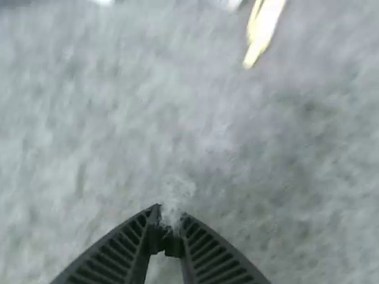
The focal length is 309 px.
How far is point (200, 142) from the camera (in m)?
0.148
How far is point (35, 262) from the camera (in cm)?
13.0
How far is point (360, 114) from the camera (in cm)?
16.0
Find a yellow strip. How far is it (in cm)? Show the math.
Position in the image: (261, 31)
Edge pixels: (246, 26), (271, 36)
Apparent size = √((271 - 246)² + (36 - 26)²) = 27 px
Actual size ≈ 1.4 cm
Depth = focal length · actual size / apparent size = 309 · 1.4 / 27 = 16.0 cm
